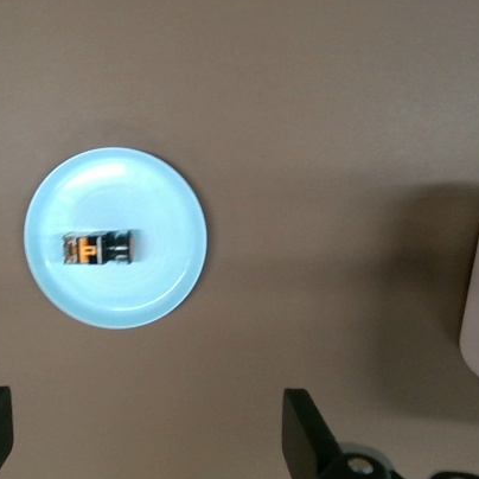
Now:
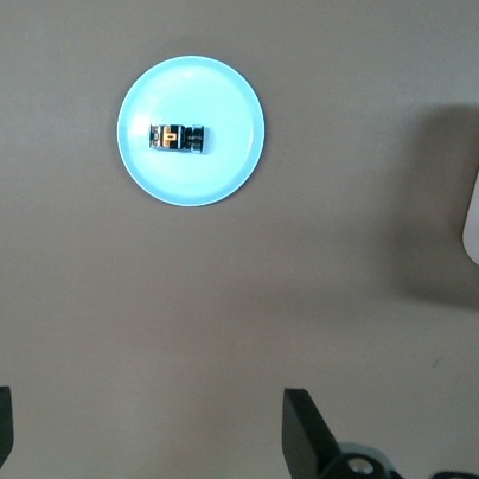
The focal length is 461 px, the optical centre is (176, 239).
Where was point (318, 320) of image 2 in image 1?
hidden
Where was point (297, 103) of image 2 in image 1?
[244, 193]
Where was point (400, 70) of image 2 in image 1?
[368, 145]
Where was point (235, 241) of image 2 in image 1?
[183, 360]
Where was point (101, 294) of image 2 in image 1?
[28, 431]
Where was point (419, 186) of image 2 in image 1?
[402, 282]
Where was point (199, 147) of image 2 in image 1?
[126, 258]
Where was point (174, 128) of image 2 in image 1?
[93, 240]
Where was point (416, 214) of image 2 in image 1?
[401, 315]
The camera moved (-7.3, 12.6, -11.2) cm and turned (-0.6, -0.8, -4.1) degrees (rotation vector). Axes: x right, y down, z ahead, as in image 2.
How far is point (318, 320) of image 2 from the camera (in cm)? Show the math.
Same point in image 1: hidden, so can't triangulate
Depth: about 62.7 cm
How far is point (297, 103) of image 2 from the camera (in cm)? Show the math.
Same point in image 1: (244, 193)
Lens distortion: small
With the camera's turn undone = (244, 193) rotated by (0.6, 0.8, 4.1) degrees = (254, 193)
Parallax in y = 193 - 103 = 90 px
Pixels from centre = 193 - 239 = -46 px
Depth = (focal length * move down - pixels from centre * move ahead) / parallax = (461 * 12.6 - (-46) * (-11.2)) / 90 = (5808.6 - 515.2) / 90 = 5293.4 / 90 = 58.8 cm
